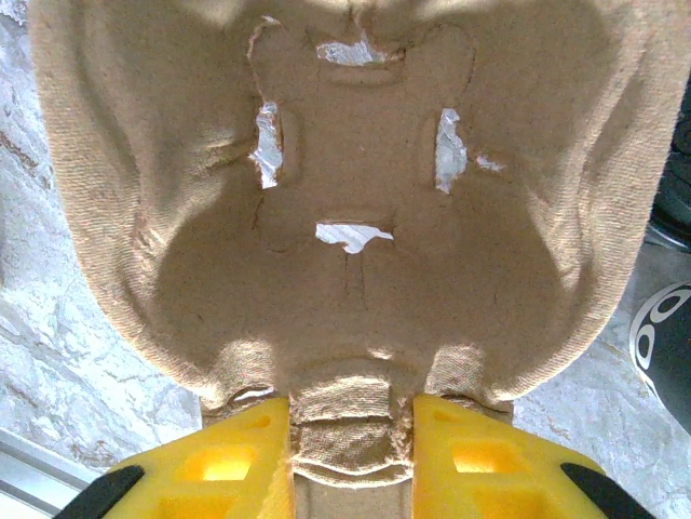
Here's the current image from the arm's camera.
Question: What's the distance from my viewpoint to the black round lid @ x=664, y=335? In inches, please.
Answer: It's about 6.8 inches away.

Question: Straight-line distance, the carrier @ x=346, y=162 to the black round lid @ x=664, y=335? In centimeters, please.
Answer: Somewhere around 16.2 centimeters.

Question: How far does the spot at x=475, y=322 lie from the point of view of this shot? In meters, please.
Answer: Around 0.093 meters.

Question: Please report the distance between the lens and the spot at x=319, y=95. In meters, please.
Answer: Approximately 0.093 meters.

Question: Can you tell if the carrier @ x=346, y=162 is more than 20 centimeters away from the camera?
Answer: nope

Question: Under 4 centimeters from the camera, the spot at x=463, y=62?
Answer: nope

